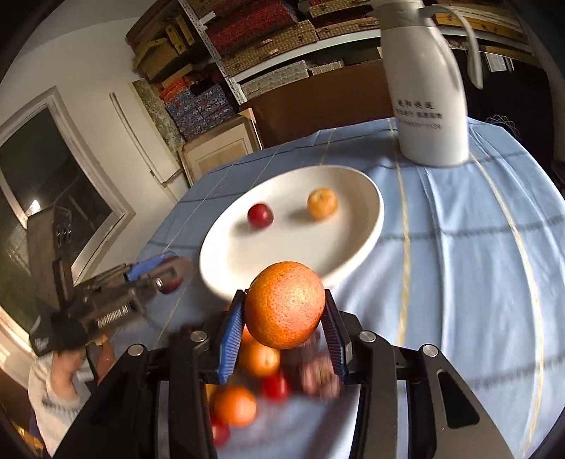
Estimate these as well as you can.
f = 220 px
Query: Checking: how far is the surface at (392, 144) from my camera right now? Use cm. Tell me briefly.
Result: From where the picture was taken, the surface at (392, 144) is about 37.0 cm away.
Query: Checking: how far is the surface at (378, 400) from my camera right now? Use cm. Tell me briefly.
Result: From where the picture was taken, the surface at (378, 400) is about 4.3 cm away.
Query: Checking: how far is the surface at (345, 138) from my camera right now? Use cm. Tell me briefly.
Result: From where the picture was taken, the surface at (345, 138) is about 46.6 cm away.
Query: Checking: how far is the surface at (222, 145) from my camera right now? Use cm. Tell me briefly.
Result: From where the picture was taken, the surface at (222, 145) is about 122.0 cm away.
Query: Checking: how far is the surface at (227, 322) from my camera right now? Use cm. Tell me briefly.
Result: From where the picture was taken, the surface at (227, 322) is about 8.5 cm away.
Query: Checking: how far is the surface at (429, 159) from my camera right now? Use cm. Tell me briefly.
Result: From where the picture was taken, the surface at (429, 159) is about 27.7 cm away.
